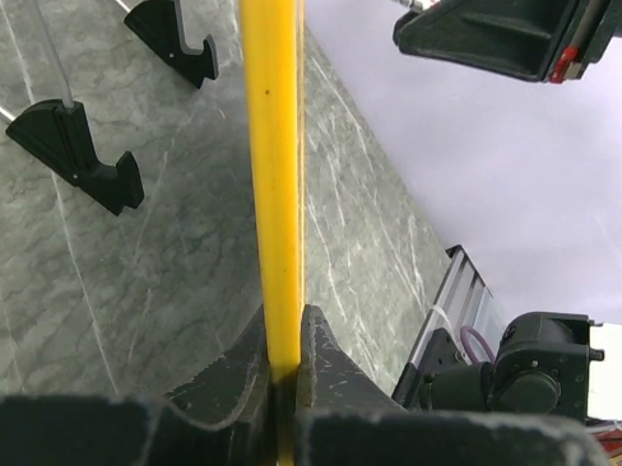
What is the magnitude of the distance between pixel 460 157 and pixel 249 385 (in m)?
0.598

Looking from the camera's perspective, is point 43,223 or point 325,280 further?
point 325,280

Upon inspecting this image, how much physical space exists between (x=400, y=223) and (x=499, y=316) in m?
0.236

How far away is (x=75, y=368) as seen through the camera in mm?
236

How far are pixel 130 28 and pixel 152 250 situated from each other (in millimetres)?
178

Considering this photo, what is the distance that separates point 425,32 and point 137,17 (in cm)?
21.3

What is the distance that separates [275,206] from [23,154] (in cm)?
23.7

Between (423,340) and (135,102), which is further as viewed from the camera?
(423,340)

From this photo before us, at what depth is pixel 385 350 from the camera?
44.8 cm

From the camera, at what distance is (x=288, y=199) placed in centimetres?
8.0

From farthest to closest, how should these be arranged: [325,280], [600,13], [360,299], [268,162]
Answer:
[360,299] > [325,280] > [600,13] > [268,162]

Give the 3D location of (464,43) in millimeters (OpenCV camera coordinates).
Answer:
(84, -103, 275)

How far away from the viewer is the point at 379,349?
0.440 metres

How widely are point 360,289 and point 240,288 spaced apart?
148 mm

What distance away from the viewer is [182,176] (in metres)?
0.347

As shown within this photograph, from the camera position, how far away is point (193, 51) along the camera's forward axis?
1.248 feet

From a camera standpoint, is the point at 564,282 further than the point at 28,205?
Yes

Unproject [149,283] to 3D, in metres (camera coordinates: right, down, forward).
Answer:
(-0.093, 0.029, 0.289)

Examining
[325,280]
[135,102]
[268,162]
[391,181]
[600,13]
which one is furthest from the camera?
[391,181]

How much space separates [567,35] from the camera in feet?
0.849

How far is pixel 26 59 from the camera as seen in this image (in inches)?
11.44

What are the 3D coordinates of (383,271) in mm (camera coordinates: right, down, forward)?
(73, 40, 504)

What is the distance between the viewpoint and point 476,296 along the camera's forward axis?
0.661 meters
